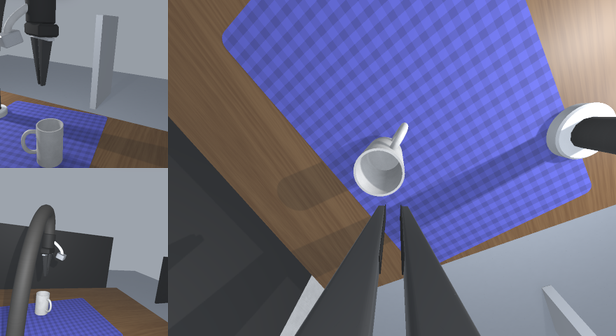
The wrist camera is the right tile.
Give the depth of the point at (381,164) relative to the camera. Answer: 300 mm
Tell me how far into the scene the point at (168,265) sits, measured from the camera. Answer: 327 mm
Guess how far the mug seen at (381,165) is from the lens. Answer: 301 mm
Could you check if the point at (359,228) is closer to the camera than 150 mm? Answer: nope
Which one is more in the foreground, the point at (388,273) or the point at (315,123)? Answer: the point at (315,123)
